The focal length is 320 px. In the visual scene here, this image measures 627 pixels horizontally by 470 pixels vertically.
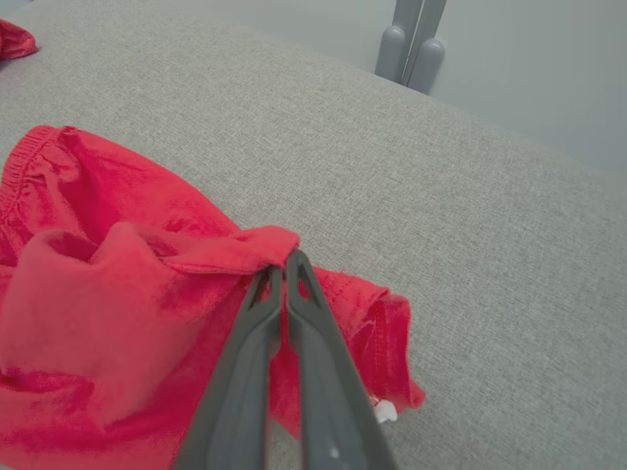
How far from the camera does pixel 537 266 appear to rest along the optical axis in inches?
8.67

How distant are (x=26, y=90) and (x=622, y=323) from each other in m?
0.524

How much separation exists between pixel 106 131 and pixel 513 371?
34.3 cm

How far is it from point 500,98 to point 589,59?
117mm

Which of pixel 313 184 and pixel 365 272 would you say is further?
pixel 313 184

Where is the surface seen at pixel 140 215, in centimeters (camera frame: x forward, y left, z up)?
(20.5, 11.7, 1.3)

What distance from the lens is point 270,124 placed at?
268 mm

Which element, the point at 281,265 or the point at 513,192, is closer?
the point at 281,265

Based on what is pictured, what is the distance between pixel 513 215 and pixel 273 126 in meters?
0.188

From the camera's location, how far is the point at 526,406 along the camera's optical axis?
0.598 ft

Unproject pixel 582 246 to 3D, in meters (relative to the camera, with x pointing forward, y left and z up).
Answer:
(0.229, -0.175, -0.007)

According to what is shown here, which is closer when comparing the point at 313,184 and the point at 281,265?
the point at 281,265

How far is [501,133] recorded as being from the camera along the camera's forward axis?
28.4cm

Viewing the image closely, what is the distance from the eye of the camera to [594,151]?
524 mm

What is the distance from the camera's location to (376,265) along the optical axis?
0.213 metres

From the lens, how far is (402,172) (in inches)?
9.87

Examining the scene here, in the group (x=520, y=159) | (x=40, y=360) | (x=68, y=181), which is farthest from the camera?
(x=520, y=159)

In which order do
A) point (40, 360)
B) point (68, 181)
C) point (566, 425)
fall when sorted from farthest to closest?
point (68, 181) > point (566, 425) > point (40, 360)

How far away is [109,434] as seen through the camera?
14.1 cm

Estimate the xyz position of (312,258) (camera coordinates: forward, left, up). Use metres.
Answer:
(0.213, 0.001, -0.016)

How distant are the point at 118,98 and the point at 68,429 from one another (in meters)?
0.272

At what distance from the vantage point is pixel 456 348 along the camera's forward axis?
19.3cm

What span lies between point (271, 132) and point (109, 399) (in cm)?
21.4
